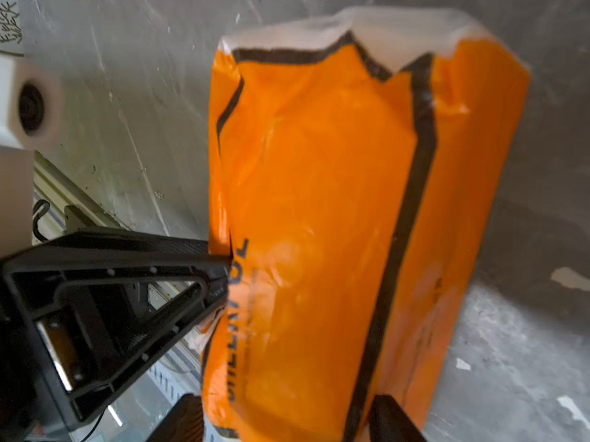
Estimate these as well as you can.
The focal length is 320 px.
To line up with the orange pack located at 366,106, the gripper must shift right.
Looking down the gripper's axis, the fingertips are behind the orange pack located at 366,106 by 1.6 cm.
